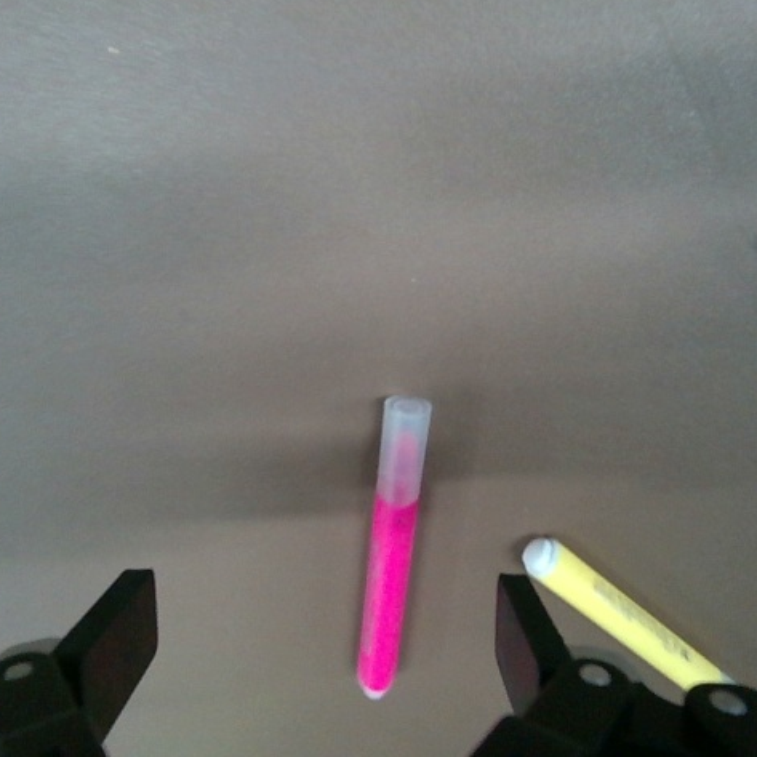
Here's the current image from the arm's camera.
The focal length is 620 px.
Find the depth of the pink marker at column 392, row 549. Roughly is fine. about 23 cm
